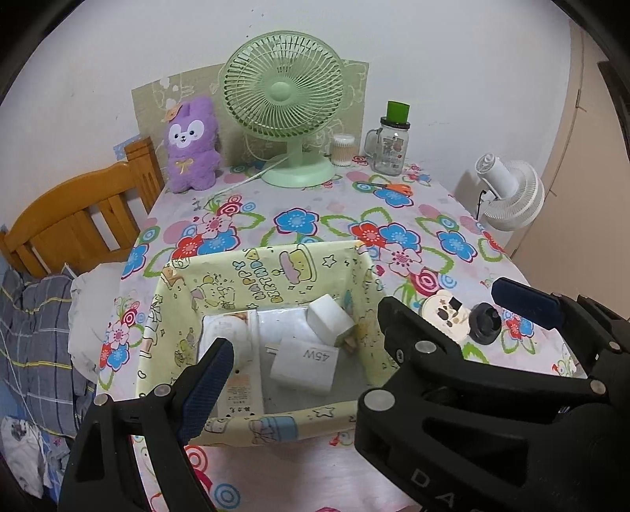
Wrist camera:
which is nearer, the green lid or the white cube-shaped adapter The white cube-shaped adapter is closer.
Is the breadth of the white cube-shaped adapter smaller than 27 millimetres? no
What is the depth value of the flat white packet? The depth is 194 millimetres.
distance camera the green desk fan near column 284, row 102 315 millimetres or so.
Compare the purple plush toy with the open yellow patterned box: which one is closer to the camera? Going with the open yellow patterned box.
